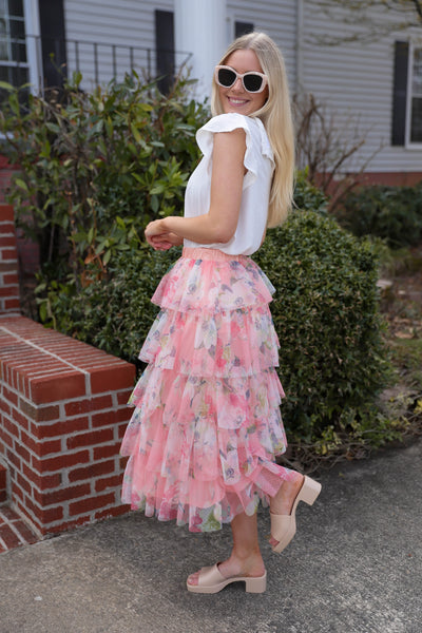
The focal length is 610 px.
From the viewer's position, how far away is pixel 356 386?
125 inches

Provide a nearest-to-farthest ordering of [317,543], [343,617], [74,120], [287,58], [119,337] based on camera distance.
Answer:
[343,617], [317,543], [119,337], [74,120], [287,58]

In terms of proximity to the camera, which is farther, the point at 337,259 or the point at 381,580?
the point at 337,259

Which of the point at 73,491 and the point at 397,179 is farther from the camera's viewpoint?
the point at 397,179

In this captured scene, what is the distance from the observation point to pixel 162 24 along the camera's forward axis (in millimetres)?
8672

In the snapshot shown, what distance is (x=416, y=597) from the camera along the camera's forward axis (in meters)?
2.11

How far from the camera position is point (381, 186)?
945 centimetres

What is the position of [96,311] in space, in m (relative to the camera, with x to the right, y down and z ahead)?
(-0.61, -0.03, 3.25)

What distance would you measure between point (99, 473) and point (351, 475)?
1.26 m

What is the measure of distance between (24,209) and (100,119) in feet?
3.31

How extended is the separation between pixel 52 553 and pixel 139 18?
8.04 m

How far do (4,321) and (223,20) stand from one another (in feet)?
13.0

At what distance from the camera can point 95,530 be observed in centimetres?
258

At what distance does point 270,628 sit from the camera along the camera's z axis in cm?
197

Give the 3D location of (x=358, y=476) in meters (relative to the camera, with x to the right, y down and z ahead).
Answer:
(0.73, 0.80, 3.03)

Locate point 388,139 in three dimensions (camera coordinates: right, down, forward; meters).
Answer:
(3.51, -3.49, 11.98)

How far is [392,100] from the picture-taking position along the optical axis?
469 inches

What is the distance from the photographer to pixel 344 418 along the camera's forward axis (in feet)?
10.6

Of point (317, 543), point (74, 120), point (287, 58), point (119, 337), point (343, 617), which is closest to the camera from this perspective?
point (343, 617)

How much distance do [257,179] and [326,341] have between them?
3.97ft

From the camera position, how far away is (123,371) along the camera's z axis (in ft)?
8.70

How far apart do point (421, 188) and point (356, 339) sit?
7.56 metres
